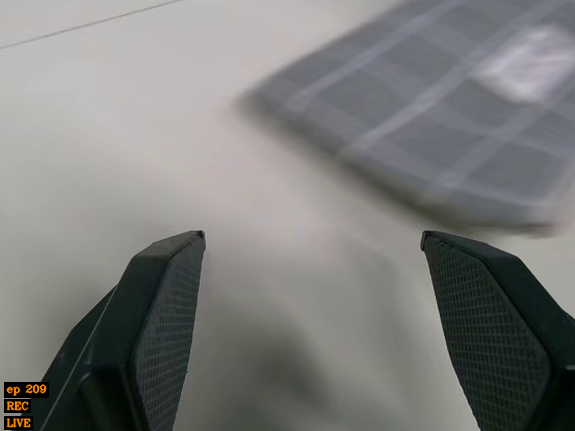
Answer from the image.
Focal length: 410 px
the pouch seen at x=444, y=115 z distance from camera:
19.0 centimeters
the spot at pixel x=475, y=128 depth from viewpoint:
18.6 centimeters
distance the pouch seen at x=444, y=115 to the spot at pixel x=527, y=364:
14.9 centimeters
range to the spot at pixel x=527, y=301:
6.7 centimeters
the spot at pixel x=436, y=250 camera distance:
9.8 centimeters
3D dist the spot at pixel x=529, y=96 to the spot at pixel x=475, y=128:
5.2 centimeters
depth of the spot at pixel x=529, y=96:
21.2 centimeters
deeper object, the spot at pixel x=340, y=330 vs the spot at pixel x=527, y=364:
The spot at pixel x=340, y=330
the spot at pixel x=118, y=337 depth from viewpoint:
6.0 centimeters
